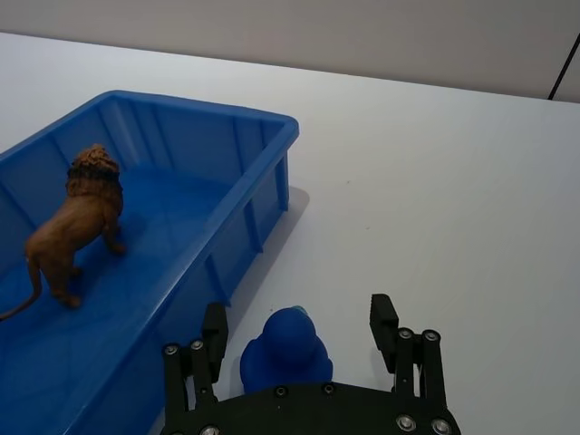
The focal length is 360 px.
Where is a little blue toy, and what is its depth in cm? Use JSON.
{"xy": [286, 354], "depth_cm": 16.6}
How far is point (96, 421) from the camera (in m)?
0.138
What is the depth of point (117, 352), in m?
0.140
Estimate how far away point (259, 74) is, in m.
0.471
